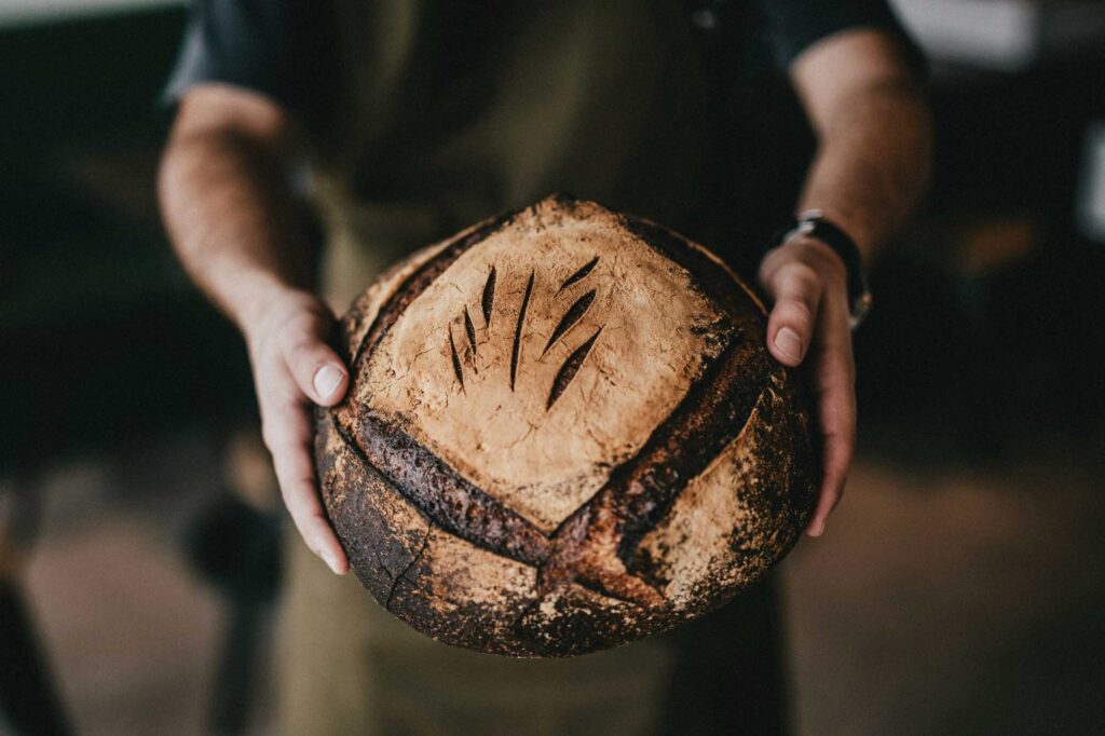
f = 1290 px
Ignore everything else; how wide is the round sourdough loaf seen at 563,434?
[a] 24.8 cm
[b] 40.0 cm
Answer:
[a]
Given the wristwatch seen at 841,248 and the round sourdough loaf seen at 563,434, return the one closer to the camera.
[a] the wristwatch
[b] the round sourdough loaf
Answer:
[b]
